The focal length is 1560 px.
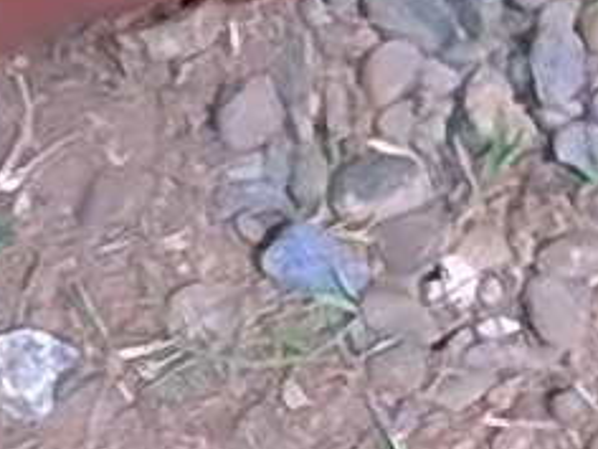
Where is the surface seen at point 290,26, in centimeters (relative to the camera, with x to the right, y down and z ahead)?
(-0.3, -7.4, 59.8)

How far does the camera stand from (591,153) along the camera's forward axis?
57.1 cm

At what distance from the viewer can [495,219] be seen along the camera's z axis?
1.850 ft

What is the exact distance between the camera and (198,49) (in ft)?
1.95

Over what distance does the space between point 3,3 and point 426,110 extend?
0.21m

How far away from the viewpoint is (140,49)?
0.59m

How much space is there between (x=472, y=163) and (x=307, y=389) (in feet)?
0.33

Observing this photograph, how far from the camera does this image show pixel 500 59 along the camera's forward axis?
1.936ft

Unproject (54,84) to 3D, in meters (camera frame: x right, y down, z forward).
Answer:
(-0.090, -0.051, 0.584)

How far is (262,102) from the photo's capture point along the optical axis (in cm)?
58.8

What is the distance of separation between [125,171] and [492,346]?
0.15 metres

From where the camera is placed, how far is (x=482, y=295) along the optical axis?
1.808 ft

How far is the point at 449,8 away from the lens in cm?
58.6

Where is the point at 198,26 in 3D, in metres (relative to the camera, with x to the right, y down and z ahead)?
(-0.037, -0.074, 0.594)

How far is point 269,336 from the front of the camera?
1.785 feet
